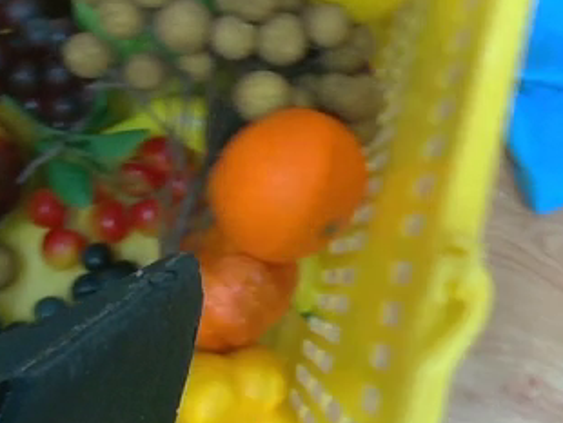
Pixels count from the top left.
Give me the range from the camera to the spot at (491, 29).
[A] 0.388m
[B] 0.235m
[B] 0.235m
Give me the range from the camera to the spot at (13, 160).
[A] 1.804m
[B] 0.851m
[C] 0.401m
[C] 0.401m
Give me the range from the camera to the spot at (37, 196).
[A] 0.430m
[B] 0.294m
[A] 0.430m
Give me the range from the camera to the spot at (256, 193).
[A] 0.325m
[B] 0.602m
[A] 0.325m
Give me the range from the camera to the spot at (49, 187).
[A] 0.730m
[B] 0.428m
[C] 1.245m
[B] 0.428m
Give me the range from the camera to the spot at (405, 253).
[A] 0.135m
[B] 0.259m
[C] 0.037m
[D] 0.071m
[B] 0.259m
